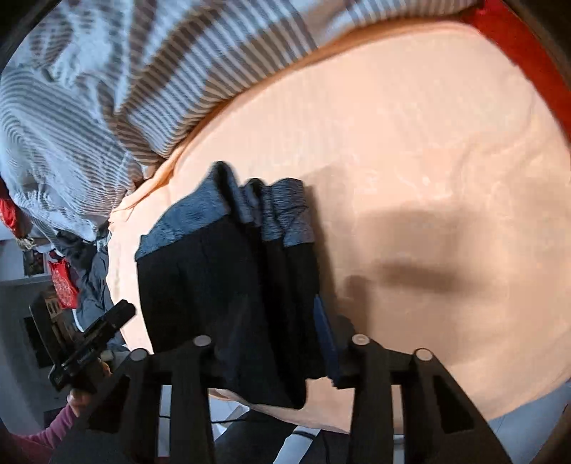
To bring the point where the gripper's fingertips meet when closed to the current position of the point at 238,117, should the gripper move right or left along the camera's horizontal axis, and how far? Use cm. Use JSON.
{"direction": "left", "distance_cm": 6.2}

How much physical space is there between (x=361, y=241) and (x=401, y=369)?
0.138m

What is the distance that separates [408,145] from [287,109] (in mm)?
146

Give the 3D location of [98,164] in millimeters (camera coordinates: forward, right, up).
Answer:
(334, -396, 165)

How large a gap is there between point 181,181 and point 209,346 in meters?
0.351

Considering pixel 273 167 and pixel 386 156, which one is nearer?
pixel 386 156

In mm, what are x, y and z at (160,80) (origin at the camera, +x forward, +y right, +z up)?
(202, -160, 211)

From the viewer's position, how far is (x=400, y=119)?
164mm

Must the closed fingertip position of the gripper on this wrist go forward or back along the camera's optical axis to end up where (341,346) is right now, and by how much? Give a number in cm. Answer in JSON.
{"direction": "back", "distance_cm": 5.4}

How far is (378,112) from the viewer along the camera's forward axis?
0.175m

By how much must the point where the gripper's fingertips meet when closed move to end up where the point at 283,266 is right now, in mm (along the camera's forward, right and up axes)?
(26, 0, 19)

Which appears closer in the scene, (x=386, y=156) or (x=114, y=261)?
(x=386, y=156)

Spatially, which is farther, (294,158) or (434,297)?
(294,158)

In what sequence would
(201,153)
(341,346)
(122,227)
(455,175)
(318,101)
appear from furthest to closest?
(122,227) → (201,153) → (318,101) → (455,175) → (341,346)

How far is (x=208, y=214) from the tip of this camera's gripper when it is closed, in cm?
7.9

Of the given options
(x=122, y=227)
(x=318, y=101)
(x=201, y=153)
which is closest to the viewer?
(x=318, y=101)

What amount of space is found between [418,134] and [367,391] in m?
0.203

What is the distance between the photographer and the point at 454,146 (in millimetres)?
139

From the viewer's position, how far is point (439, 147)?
147 mm

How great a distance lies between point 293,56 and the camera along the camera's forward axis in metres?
0.195

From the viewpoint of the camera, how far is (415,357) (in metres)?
0.063

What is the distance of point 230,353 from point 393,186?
17.7 centimetres

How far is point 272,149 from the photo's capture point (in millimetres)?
242

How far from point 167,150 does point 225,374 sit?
40.3cm

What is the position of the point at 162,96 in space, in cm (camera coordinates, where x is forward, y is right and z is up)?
(22.9, -16.8, 20.2)

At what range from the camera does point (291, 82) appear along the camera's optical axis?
22.6cm

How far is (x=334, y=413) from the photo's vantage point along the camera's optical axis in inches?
7.80
